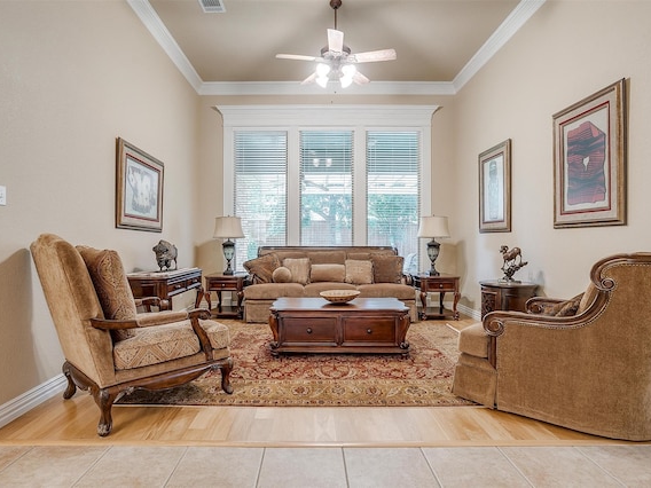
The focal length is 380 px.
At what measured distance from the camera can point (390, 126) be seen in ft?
19.2

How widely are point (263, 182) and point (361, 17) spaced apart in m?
2.78

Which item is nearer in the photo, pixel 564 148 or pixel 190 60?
pixel 564 148

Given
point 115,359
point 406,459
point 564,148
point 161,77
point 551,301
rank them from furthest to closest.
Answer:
point 161,77 → point 564,148 → point 551,301 → point 115,359 → point 406,459

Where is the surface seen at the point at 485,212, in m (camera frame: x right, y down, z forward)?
(2.10, -0.41, 4.89)

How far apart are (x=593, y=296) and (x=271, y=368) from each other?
2.32 m

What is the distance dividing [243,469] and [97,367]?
1.00 metres

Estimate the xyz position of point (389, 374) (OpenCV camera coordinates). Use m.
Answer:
(0.51, 1.03, 2.97)

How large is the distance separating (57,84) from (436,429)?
338cm

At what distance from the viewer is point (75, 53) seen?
2914 mm

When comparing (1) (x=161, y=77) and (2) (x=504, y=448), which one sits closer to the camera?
(2) (x=504, y=448)

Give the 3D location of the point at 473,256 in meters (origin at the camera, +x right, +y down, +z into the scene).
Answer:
(2.08, 0.17, 5.24)

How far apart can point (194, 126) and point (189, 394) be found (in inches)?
170

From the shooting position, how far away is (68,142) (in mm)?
2832

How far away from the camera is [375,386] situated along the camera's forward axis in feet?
8.90

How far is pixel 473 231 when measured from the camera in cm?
526

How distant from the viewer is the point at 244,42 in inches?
183

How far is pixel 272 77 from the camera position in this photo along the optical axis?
18.4 ft

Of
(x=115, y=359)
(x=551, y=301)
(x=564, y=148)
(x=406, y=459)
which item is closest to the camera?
(x=406, y=459)

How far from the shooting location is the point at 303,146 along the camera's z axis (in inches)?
235

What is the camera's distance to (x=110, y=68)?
340cm

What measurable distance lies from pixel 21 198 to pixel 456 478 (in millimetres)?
2874

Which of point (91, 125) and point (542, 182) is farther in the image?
point (542, 182)
